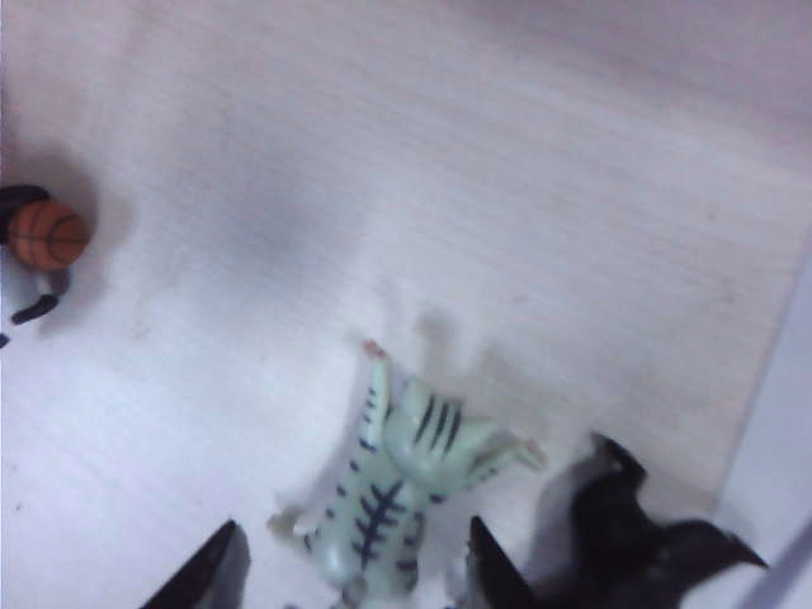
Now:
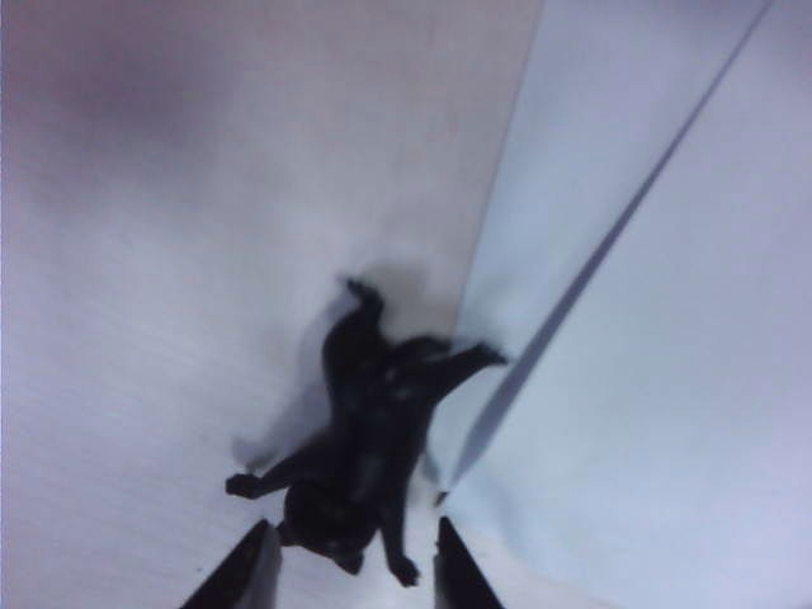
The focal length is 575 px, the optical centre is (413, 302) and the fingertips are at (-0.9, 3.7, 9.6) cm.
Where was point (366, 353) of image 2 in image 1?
[616, 517]
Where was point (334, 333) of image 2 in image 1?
[586, 490]
